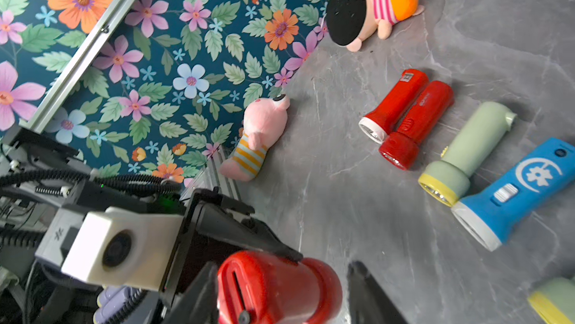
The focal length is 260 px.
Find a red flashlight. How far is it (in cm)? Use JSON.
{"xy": [400, 148], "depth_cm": 34.2}
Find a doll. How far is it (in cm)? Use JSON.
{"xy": [358, 13], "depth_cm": 49.1}
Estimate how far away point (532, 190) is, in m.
0.24
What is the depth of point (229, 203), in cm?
25.8
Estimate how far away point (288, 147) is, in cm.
56.2
